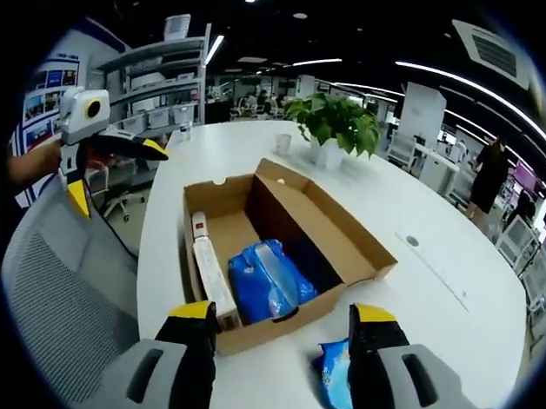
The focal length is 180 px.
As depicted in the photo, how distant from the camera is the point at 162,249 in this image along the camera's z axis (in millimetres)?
307

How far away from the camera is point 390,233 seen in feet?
1.284

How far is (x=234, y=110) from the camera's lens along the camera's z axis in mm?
5023

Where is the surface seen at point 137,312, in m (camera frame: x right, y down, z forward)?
(-0.215, 0.161, 0.192)

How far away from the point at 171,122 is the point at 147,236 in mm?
2197

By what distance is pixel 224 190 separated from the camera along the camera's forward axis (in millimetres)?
375

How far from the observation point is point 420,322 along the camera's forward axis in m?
0.191

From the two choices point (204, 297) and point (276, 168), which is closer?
point (204, 297)

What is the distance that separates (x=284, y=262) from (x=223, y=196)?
20.6 cm

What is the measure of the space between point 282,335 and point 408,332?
0.694ft

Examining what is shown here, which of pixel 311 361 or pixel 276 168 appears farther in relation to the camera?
pixel 276 168

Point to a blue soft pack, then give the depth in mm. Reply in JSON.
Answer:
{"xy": [266, 282], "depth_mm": 203}

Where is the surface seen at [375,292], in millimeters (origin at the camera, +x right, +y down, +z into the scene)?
(176, 149, 256)

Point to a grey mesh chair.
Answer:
(56, 291)

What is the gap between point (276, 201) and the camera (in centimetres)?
30.7

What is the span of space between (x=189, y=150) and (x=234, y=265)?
2.475 feet

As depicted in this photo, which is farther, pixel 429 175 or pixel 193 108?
pixel 429 175

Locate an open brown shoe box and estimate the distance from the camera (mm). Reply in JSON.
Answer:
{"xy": [216, 200], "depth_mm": 377}

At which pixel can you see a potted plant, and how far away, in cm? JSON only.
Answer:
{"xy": [334, 122], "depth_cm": 55.8}

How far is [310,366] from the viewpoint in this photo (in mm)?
160

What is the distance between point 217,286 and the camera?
0.191 m
